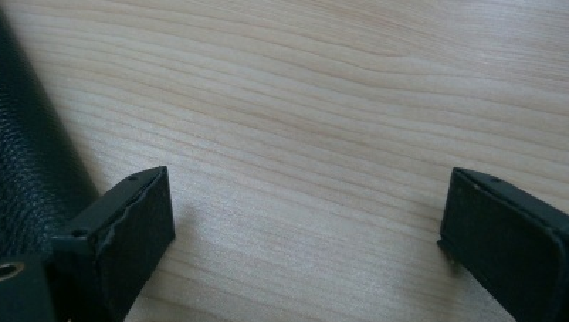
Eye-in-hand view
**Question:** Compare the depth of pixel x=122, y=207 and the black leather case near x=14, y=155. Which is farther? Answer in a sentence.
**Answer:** Between the black leather case near x=14, y=155 and pixel x=122, y=207, the one that lies farther from the camera is the black leather case near x=14, y=155.

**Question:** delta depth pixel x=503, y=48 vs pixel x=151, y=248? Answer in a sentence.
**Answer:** Pixel x=503, y=48 is more remote from the camera than pixel x=151, y=248 by 6.3 cm.

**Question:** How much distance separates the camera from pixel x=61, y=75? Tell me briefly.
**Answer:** The depth at pixel x=61, y=75 is 12.8 cm.

